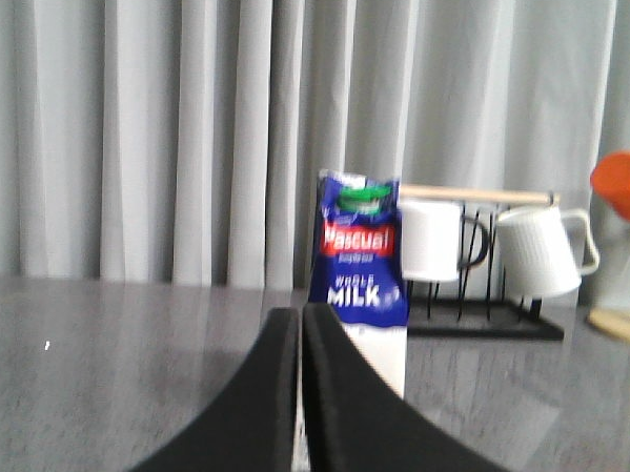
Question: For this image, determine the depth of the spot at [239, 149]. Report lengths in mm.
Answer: 759 millimeters

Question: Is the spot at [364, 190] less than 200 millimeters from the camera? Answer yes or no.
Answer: no

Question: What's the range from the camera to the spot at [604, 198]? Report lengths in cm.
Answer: 69.6 centimeters

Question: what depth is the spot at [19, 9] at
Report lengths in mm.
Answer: 694 millimeters

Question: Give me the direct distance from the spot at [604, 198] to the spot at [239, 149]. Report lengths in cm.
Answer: 50.7 centimeters

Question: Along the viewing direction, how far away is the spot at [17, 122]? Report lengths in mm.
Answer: 736 millimeters

